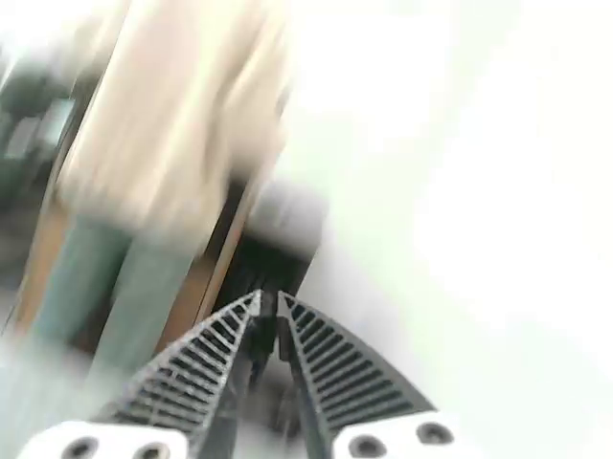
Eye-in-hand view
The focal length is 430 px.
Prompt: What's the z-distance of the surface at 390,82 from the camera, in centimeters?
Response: Approx. 158.4 centimeters.

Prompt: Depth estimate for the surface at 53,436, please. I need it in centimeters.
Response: Approx. 7.2 centimeters.

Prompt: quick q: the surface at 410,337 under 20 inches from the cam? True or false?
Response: False.

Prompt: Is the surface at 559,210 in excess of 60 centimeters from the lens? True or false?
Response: True.

